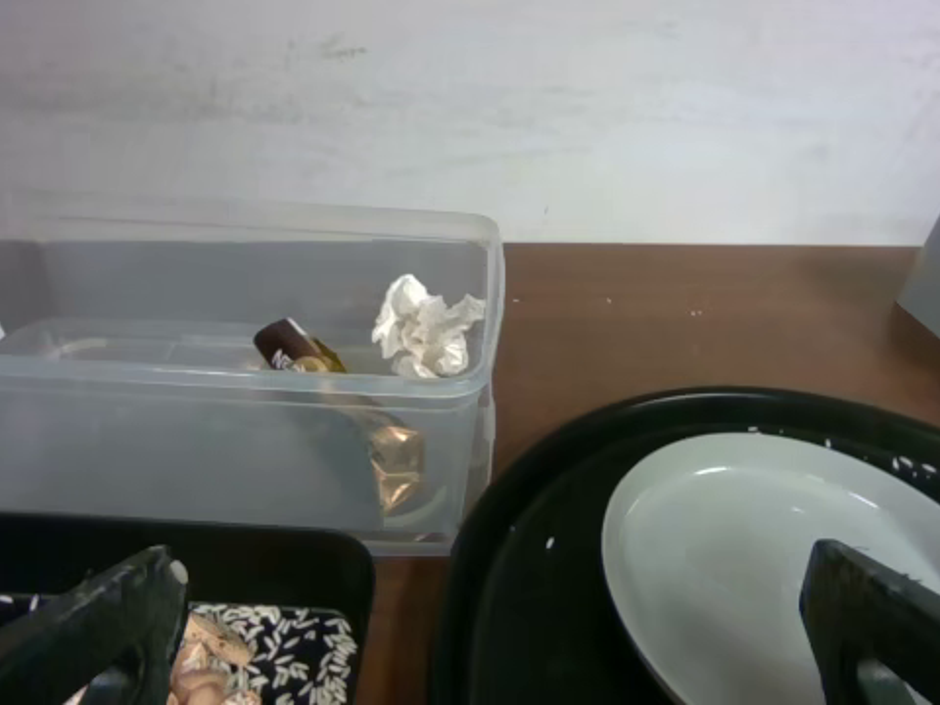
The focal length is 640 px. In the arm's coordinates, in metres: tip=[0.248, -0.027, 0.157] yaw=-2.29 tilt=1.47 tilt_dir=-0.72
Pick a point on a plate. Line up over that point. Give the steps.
Plate: at (725, 502)
Spot straight below the gripper: below the image
Error right in the image ≈ 0.131 m
Error up in the image ≈ 0.184 m
Image right, in the arm's axes = (cos(yaw), sin(yaw)) = (cos(-2.29), sin(-2.29)) = (-0.659, -0.752)
Image up, in the arm's axes = (-sin(yaw), cos(yaw)) = (0.752, -0.659)
Move = error right × image right + error up × image up = 0.131 × (-0.659, -0.752) + 0.184 × (0.752, -0.659) = (0.052, -0.220) m
Target = tip + move = (0.248, -0.027) + (0.052, -0.220) = (0.300, -0.247) m
Distance to move = √(0.052² + (-0.220)²) = 0.226 m
Lined up already (within 0.02 m)? 0.226 ≥ 0.02, so no
